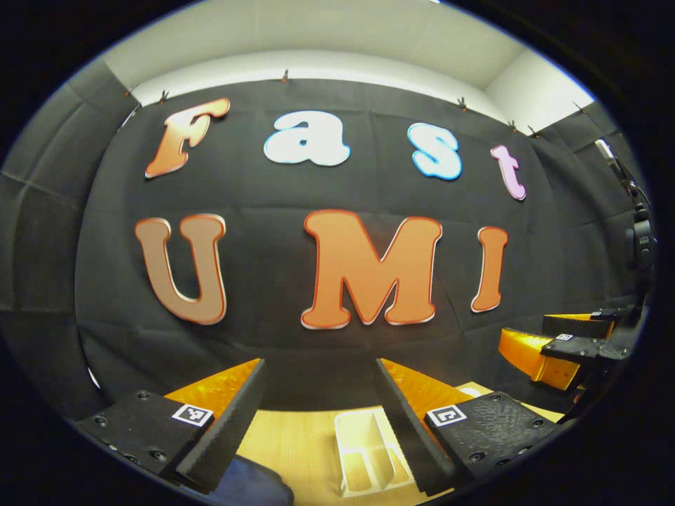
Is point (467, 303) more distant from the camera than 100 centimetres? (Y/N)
N.
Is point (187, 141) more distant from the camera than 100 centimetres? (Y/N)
N.
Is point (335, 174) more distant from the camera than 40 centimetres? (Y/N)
Y.
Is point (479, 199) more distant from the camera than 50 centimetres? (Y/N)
Y.
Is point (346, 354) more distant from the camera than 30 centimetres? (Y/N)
Y.
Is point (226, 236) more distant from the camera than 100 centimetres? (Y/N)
N.
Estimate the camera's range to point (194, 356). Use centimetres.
Around 50.4 centimetres.
